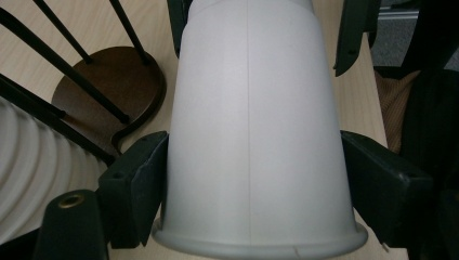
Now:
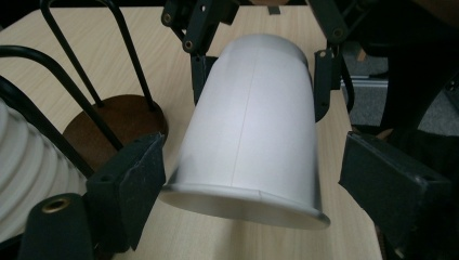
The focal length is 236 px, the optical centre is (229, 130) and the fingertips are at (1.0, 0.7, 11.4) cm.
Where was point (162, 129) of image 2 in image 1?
[160, 85]
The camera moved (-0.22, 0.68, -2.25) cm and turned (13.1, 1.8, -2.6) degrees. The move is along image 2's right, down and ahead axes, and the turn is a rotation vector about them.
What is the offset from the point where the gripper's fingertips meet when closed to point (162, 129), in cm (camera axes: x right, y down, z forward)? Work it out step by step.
Match in image 1: (160, 85)
Lens distortion: small
Without the rotation = (160, 85) rotated by (-13.1, -1.8, 2.6) degrees = (154, 136)
Shift in x = 154 - 162 = -8 px, too small to triangulate
Depth ~ 24.6 cm
Right of the camera = (x - centre x) * depth / focal length = (162 - 229) * 24.6 / 236 = -7.0 cm
Down from the camera = (y - centre y) * depth / focal length = (129 - 130) * 24.6 / 236 = -0.1 cm
From the fingertips = (right, down, depth) - fingertips = (-7.0, -0.1, 24.6) - (1.0, 0.7, 11.4) = (-8.0, -0.8, 13.2) cm
Would closing now pinch that exact spot? no
